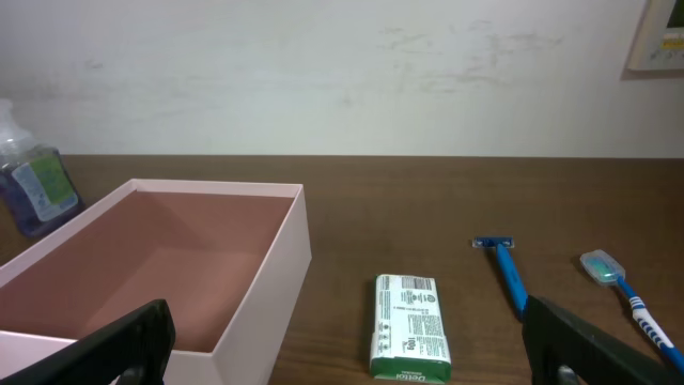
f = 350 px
Is the green-and-white box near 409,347 left or right of the robot hand? Answer: right
Is the blue razor near 483,242 left or right of the robot hand? Answer: right
Is the toothbrush near 604,268 left or right of the robot hand? Answer: right
Is the blue razor near 483,242 still farther away than 62 centimetres along the line the tool tip is pointing? Reply YES or NO. Answer: NO
How far does the camera sit from the green-and-white box (centimetres)? Answer: 24.8
how far forward must the claw go to be level with the toothbrush near 604,268
Answer in centimetres. Answer: 19.9
